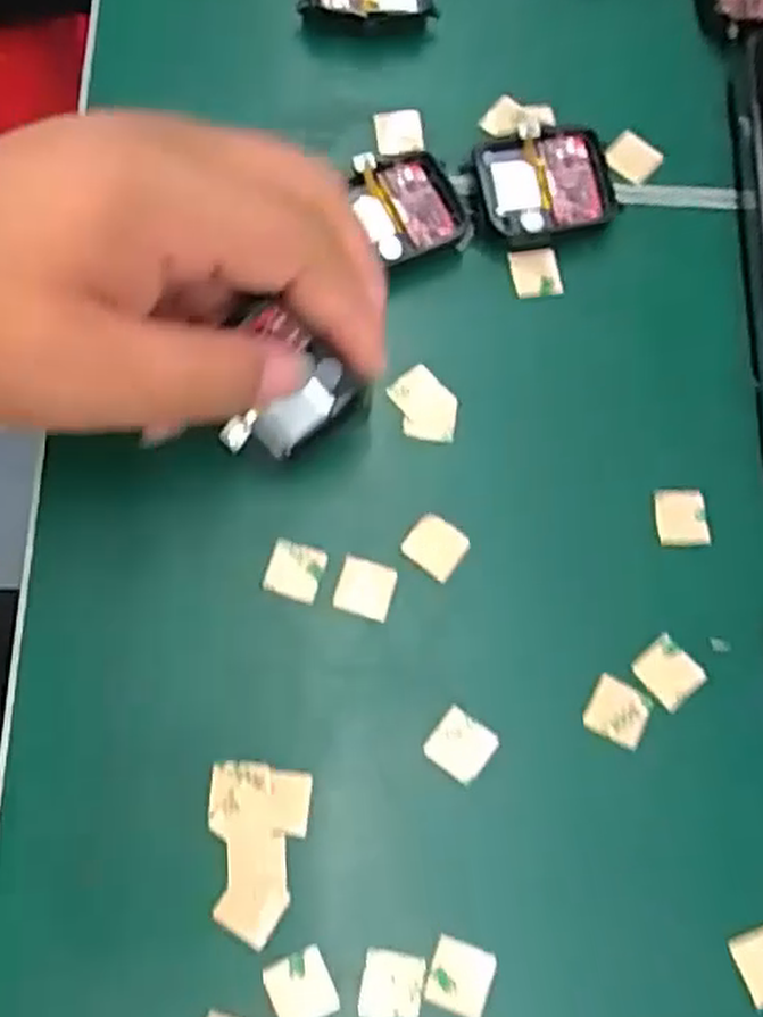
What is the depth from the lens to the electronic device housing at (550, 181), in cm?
29.7
